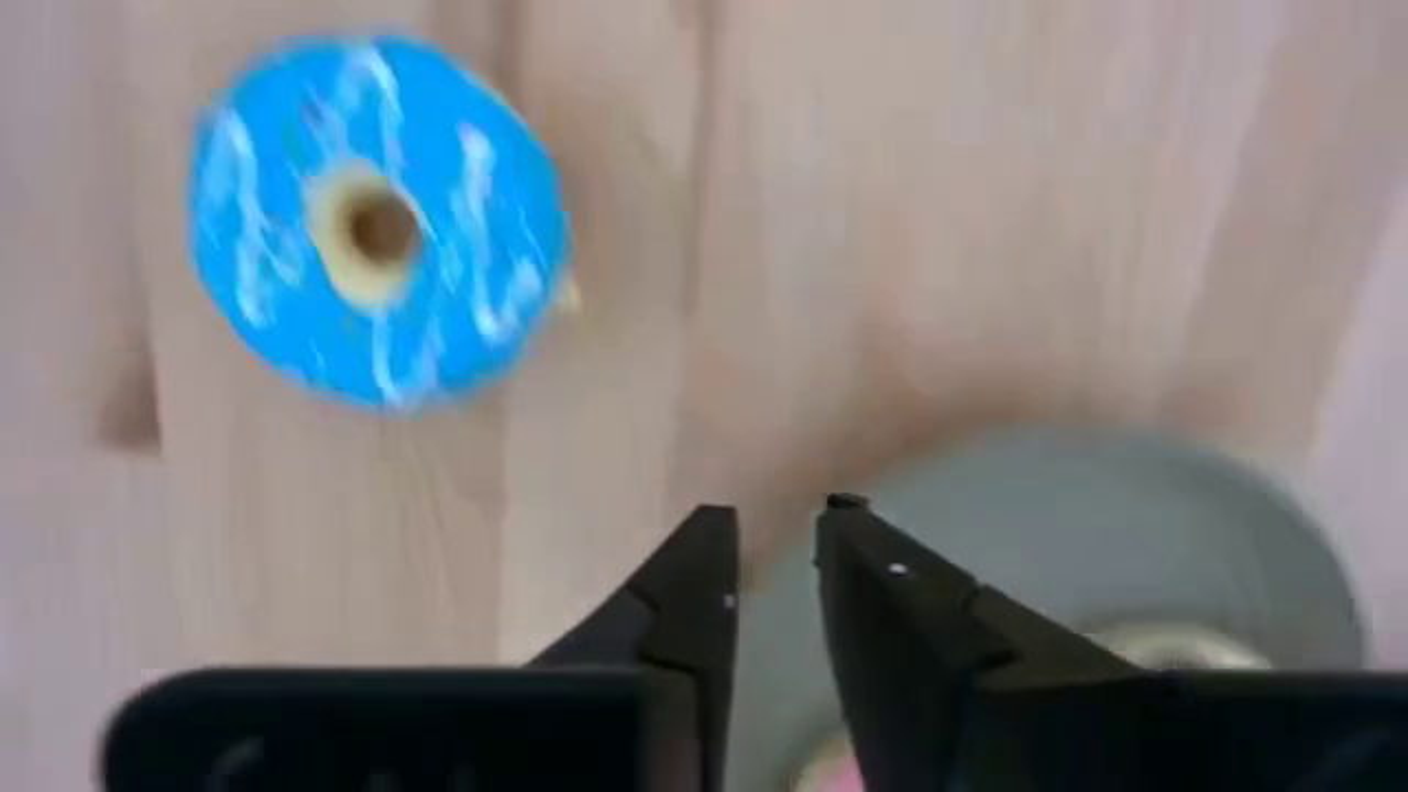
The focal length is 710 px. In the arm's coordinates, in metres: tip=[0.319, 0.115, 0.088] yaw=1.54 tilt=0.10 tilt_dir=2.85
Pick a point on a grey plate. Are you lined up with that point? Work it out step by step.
Grey plate: pixel (1112, 524)
Going straight down, the gripper lands at: (733, 369)
Error right in the picture ≈ 0.124 m
Error up in the picture ≈ -0.051 m
Picture right, in the arm's axes = (cos(yaw), sin(yaw)) = (cos(1.54), sin(1.54)) = (0.031, 1.000)
Picture up, in the arm's axes = (-sin(yaw), cos(yaw)) = (-1.000, 0.031)
Move = error right · picture right + error up · picture up = 0.124 · (0.031, 1.000) + (-0.051) · (-1.000, 0.031) = (0.055, 0.122) m
Goal = tip + move = (0.319, 0.115) + (0.055, 0.122) = (0.374, 0.237) m
Distance to move = √(0.055² + 0.122²) = 0.134 m
Lined up (within 0.02 m)? 0.134 ≥ 0.02, so no
